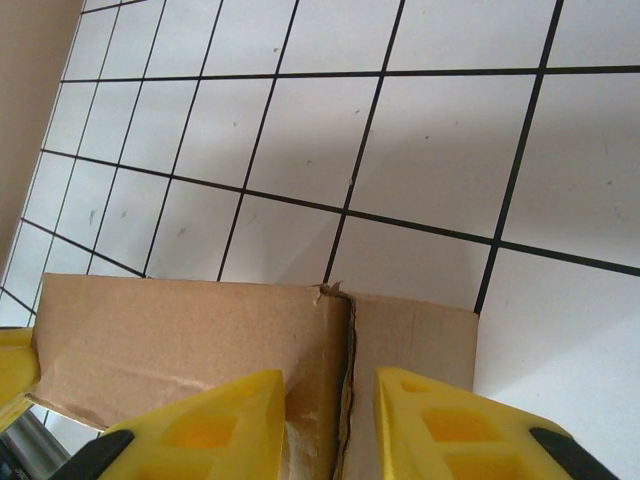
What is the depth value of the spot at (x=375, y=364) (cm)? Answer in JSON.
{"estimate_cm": 10.4}

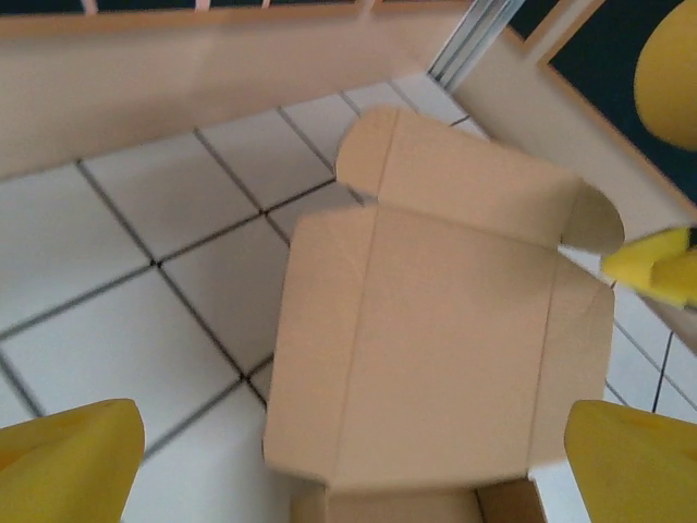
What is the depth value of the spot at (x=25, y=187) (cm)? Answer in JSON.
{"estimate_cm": 28.1}

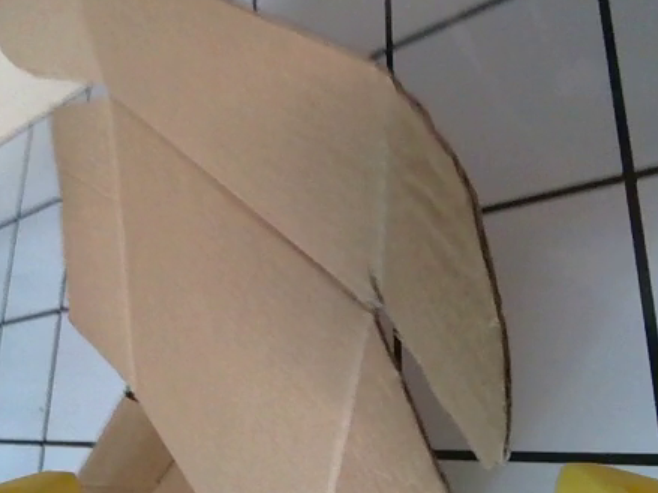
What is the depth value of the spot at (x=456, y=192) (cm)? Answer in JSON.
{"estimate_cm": 9.1}

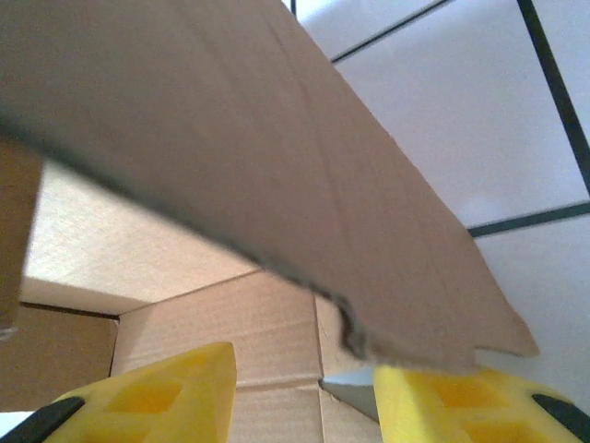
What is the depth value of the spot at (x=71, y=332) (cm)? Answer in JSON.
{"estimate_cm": 19.7}

